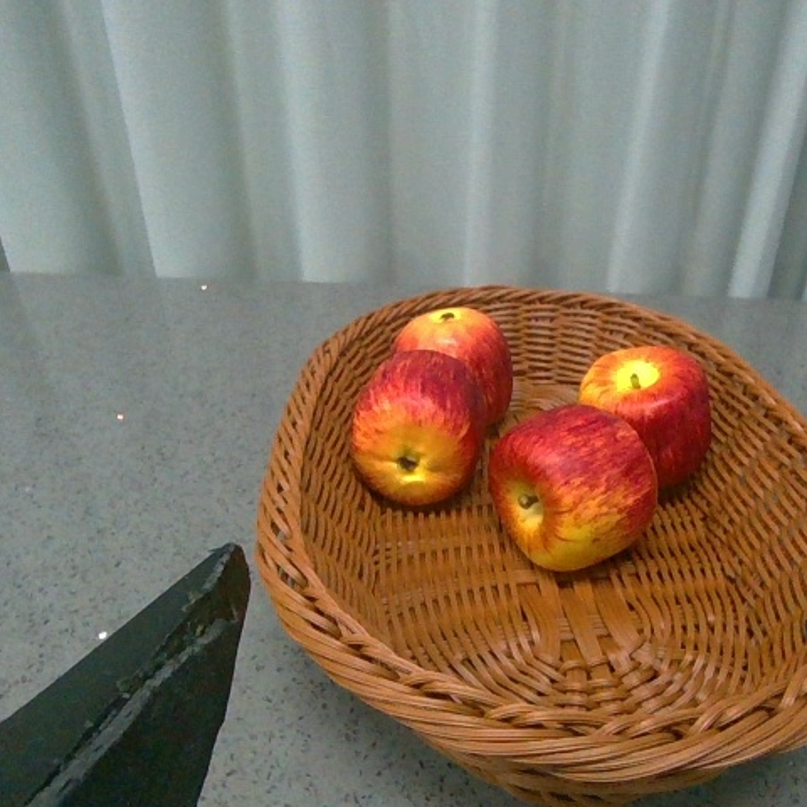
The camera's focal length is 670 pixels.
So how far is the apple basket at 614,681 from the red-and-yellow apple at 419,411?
13.6 centimetres

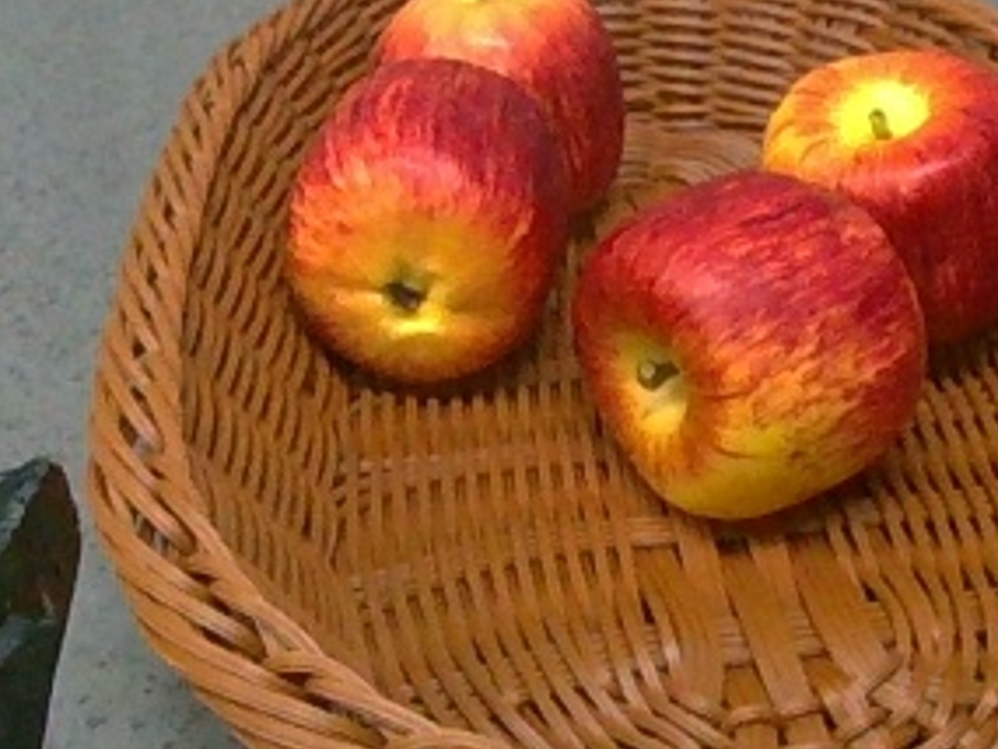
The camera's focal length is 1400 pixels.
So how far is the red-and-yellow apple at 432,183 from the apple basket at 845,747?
13.7 centimetres

